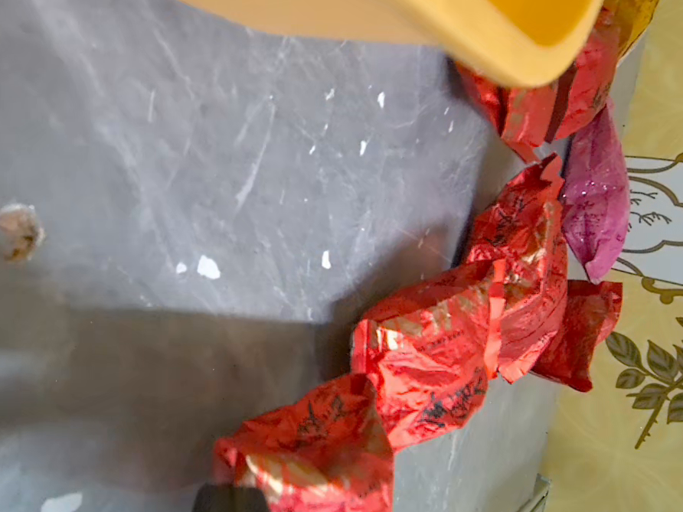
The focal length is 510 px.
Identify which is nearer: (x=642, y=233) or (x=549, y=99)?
(x=549, y=99)

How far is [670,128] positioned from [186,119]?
707 mm

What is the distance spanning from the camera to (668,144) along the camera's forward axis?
2.250 ft

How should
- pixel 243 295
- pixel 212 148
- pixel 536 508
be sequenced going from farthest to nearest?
pixel 536 508 → pixel 243 295 → pixel 212 148

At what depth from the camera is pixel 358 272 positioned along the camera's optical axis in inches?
7.81

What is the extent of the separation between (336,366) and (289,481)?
8.9cm

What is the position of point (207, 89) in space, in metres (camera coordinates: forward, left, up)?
(0.115, 0.031, 0.037)

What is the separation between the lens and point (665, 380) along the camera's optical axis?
67.3 centimetres

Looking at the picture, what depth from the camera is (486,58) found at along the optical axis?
75mm

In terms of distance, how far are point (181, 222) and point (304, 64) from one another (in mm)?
58

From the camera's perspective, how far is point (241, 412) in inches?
6.03

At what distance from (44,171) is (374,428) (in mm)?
105

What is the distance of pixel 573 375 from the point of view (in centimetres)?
37.2

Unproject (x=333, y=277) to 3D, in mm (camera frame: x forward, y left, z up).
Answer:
(183, 4, -7)

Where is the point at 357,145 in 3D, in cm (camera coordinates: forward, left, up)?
(17.8, -0.4, 3.5)

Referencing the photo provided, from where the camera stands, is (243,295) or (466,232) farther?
(466,232)

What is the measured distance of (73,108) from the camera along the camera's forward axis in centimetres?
8.7

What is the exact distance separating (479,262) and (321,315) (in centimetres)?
9.4

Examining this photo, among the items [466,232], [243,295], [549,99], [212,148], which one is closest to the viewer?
[212,148]

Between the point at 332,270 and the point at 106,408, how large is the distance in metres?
0.092

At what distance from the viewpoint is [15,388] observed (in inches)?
3.49

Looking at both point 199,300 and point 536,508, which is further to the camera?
point 536,508

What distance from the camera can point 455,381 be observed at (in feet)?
0.697
